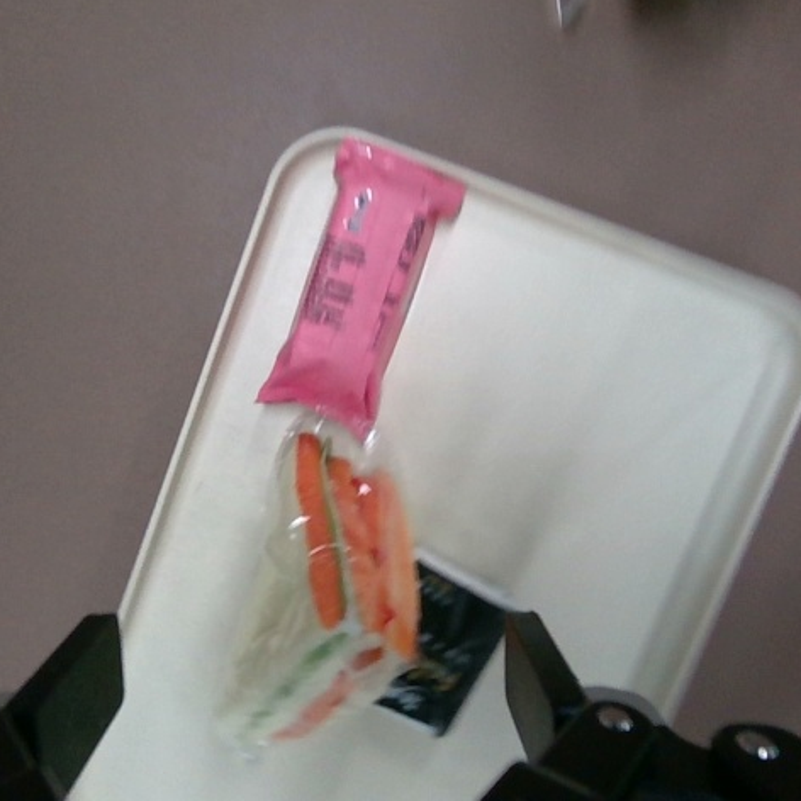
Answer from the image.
Q: Shift needed to aim at the tray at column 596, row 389, excluding any forward motion?
A: That's 120 millimeters to the right and 36 millimeters up.
Q: In the wrist camera's image, what's the vertical gap between the pink snack bar packet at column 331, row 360 and the gripper's pointing direction?
A: Move 52 millimeters up.
Q: Tell me whether the jaws would still fall short of the tray once pushed 260 millimeters along their axis.
A: No.
